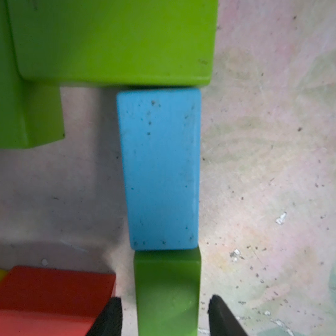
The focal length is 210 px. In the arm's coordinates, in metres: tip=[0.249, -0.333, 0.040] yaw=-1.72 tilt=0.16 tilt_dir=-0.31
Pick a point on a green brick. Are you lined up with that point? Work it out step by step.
Green brick: at (167, 300)
Where the gripper would land: (166, 295)
Offset right in the image ≈ 0.001 m
Offset up in the image ≈ 0.002 m
Image right, in the arm's axes = (cos(yaw), sin(yaw)) = (cos(-1.72), sin(-1.72)) = (-0.149, -0.989)
Image up, in the arm's axes = (-sin(yaw), cos(yaw)) = (0.989, -0.149)
Move = offset right · image right + offset up · image up = 0.001 · (-0.149, -0.989) + 0.002 · (0.989, -0.149) = (0.002, -0.001) m
Target = tip + move = (0.249, -0.333) + (0.002, -0.001) = (0.251, -0.334) m
Length of the move = √(0.002² + (-0.001)²) = 0.002 m
Lined up (within 0.02 m)? 0.002 < 0.02, so yes
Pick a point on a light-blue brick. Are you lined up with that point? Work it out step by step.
Light-blue brick: at (160, 169)
Where the gripper would land: (166, 295)
Offset right in the image ≈ -0.002 m
Offset up in the image ≈ 0.057 m
Image right, in the arm's axes = (cos(yaw), sin(yaw)) = (cos(-1.72), sin(-1.72)) = (-0.149, -0.989)
Image up, in the arm's axes = (-sin(yaw), cos(yaw)) = (0.989, -0.149)
Move = offset right · image right + offset up · image up = -0.002 · (-0.149, -0.989) + 0.057 · (0.989, -0.149) = (0.057, -0.007) m
Target = tip + move = (0.249, -0.333) + (0.057, -0.007) = (0.306, -0.340) m
Length of the move = √(0.057² + (-0.007)²) = 0.057 m
Lined up (within 0.02 m)? 0.057 ≥ 0.02, so no
